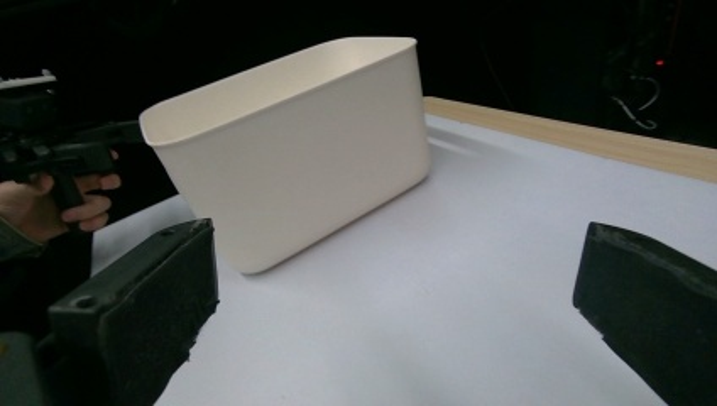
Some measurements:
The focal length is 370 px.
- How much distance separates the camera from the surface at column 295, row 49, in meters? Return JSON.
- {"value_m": 1.092}
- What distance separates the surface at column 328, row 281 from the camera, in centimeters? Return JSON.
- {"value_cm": 32.4}
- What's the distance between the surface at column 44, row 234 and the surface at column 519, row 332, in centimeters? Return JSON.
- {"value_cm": 47.4}
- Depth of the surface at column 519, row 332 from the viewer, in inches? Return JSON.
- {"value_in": 9.5}
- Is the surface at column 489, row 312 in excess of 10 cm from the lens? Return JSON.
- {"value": true}
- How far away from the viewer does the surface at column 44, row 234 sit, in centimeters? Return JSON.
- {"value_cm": 39.4}
